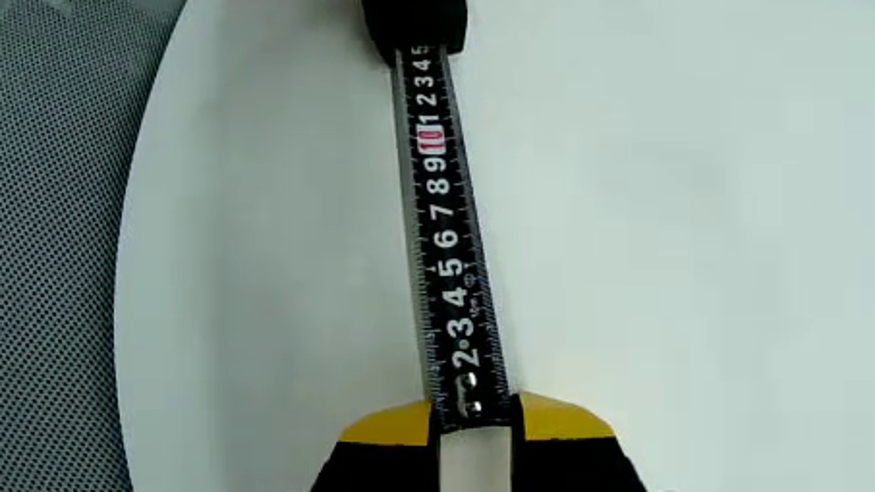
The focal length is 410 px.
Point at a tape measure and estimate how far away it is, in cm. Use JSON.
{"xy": [466, 373], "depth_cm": 11.7}
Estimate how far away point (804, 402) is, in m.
0.11
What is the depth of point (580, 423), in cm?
8.5
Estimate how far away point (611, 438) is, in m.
0.08
